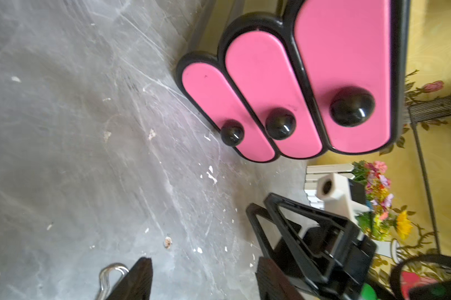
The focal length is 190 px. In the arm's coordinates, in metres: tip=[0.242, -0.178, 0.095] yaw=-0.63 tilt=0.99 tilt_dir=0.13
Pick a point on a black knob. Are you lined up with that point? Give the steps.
Black knob: pixel (354, 102)
Where the gripper would land if it went straight down: (120, 237)
Gap right in the image: about 0.109 m
Gap up in the image: about 0.100 m
Image right, in the arm's axes = (cos(yaw), sin(yaw)) = (cos(-0.63), sin(-0.63)) = (0.808, -0.589)
Image up, in the arm's axes = (-sin(yaw), cos(yaw)) = (0.589, 0.808)
Move = gap right * image right + gap up * image up = 0.109 * (0.808, -0.589) + 0.100 * (0.589, 0.808) = (0.147, 0.017) m
Target = tip + move = (0.242, -0.178) + (0.147, 0.017) = (0.389, -0.161) m
Length of the move = sqrt(0.147^2 + 0.017^2) = 0.148 m
Lined up (within 0.02 m)? 0.148 >= 0.02, so no
